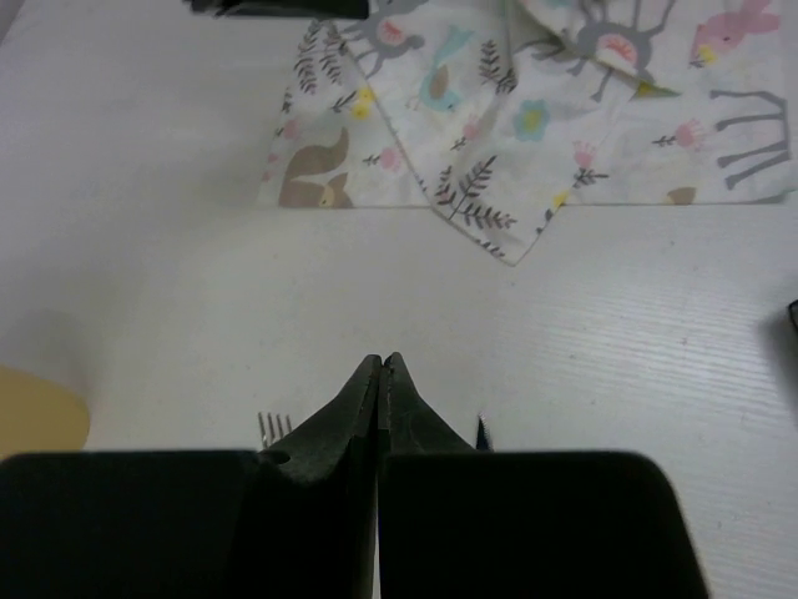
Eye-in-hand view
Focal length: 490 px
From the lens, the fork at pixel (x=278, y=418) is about 318 millimetres away.
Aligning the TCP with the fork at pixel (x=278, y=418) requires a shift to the left.
